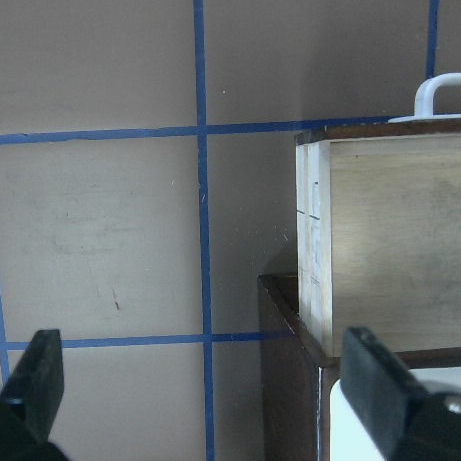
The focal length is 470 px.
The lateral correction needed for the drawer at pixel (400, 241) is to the right.
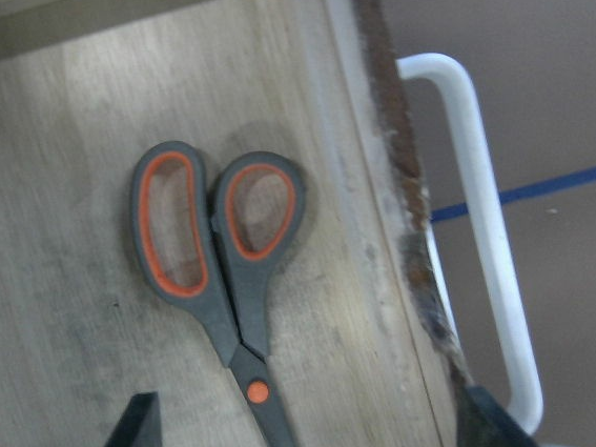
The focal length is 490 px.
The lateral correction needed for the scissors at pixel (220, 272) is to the left.
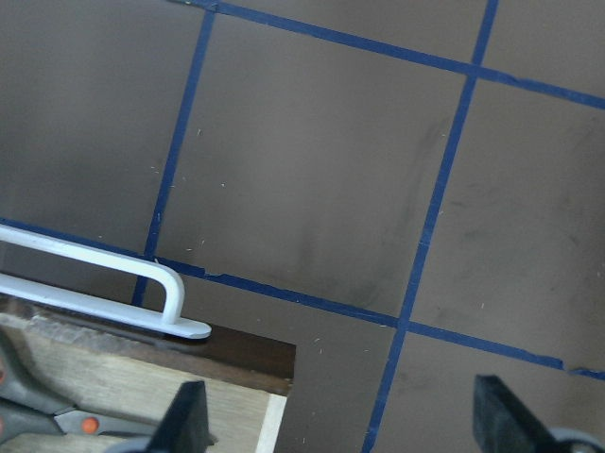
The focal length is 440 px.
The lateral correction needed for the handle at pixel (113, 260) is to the left.
